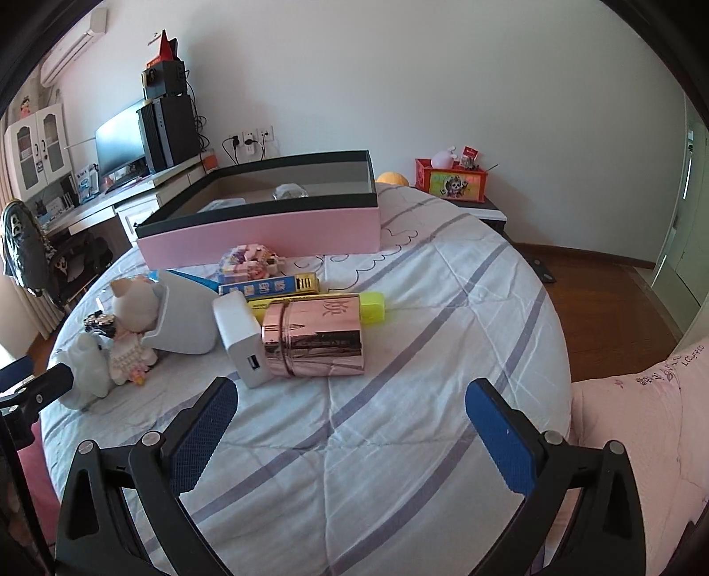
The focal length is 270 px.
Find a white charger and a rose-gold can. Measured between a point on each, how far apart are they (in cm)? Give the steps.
White charger: at (239, 331), depth ≈ 14.0 cm
Rose-gold can: at (309, 336), depth ≈ 13.4 cm
Gap across the image ≈ 4.0 cm
Depth gap = 14.0 − 13.4 = 0.6 cm
Straight-line distance = √(gap across the image² + depth gap²) = √(4.0² + 0.6²) = 4.0 cm
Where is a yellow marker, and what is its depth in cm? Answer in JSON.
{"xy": [370, 301], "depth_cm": 18.4}
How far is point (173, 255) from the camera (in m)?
0.262
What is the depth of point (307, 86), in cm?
101.8
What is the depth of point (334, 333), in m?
0.133
